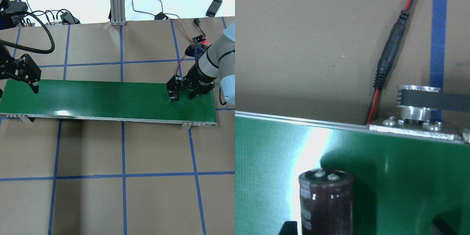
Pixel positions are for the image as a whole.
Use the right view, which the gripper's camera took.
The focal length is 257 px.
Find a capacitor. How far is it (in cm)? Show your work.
Location: (326, 218)
Edges: (300, 217), (352, 217)
Size in the image = 352 - 300 = 52 px
True size ≈ 2.8 cm
Distance from the camera = focal length · true size / size in the image = 257 · 2.8 / 52 = 13.8 cm
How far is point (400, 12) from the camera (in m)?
0.197
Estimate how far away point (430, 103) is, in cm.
15.6
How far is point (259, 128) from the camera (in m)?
0.169
